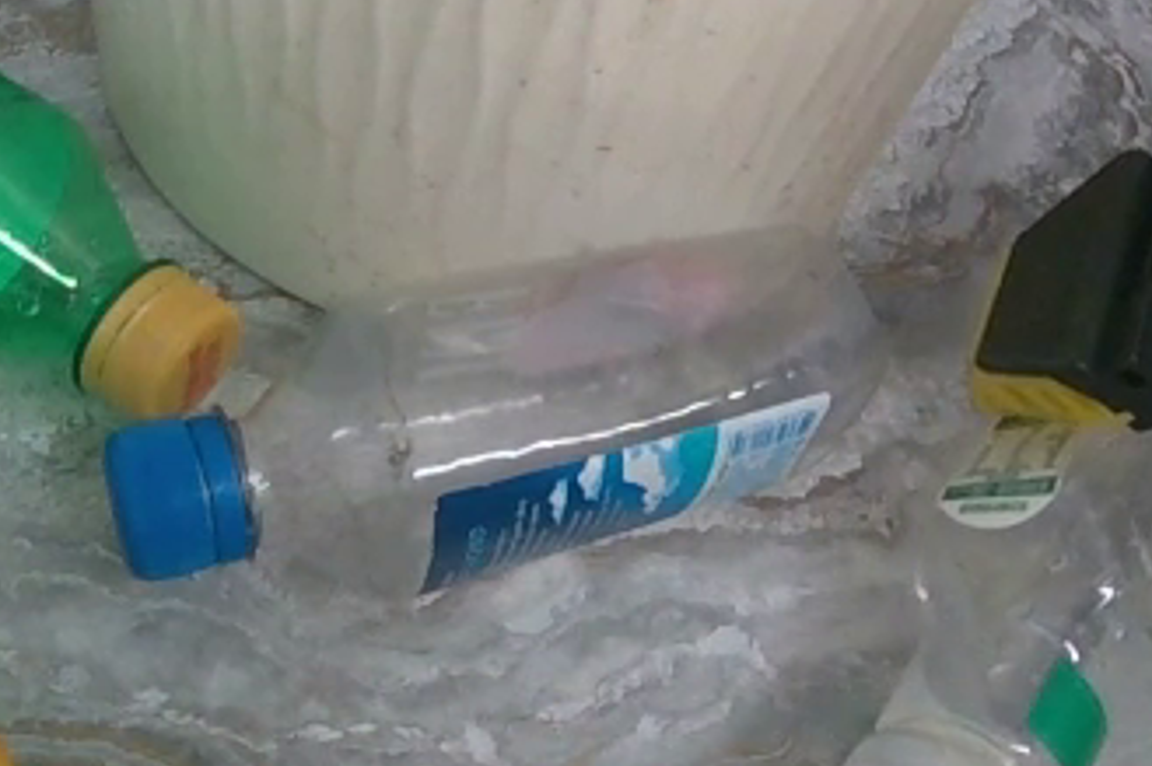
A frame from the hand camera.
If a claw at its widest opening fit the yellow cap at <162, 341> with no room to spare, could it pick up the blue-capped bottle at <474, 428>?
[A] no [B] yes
[A] no
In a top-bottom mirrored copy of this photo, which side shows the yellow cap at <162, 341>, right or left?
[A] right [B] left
[B] left
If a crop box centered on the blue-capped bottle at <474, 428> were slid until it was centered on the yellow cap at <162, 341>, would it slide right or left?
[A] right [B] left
[B] left
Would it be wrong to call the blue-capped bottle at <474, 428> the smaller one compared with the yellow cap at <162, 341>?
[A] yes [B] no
[A] yes
